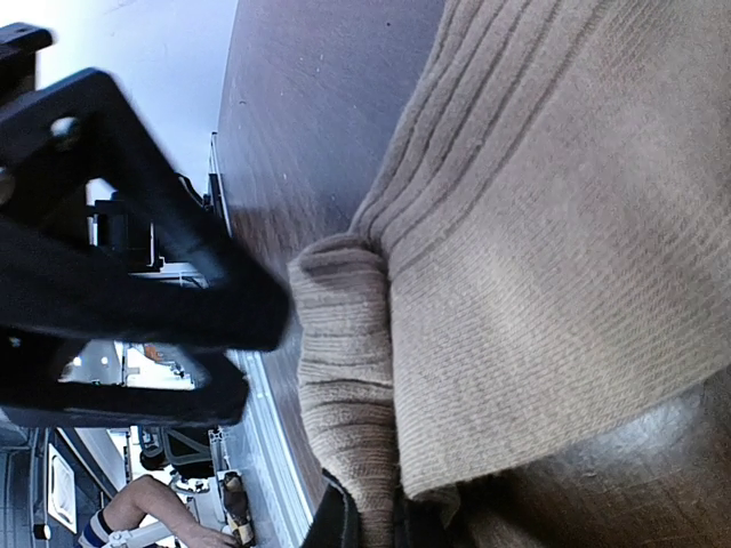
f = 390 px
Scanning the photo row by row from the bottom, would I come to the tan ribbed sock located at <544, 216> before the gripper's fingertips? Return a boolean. False
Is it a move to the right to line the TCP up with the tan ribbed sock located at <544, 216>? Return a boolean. True
